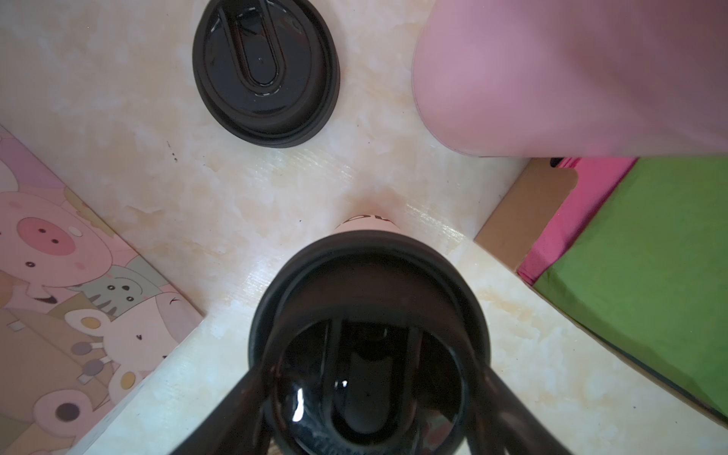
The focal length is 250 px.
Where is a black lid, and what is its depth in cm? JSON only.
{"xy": [264, 52], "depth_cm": 14.8}
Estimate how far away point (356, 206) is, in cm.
19.4
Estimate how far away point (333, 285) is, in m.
0.077
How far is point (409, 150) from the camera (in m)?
0.187
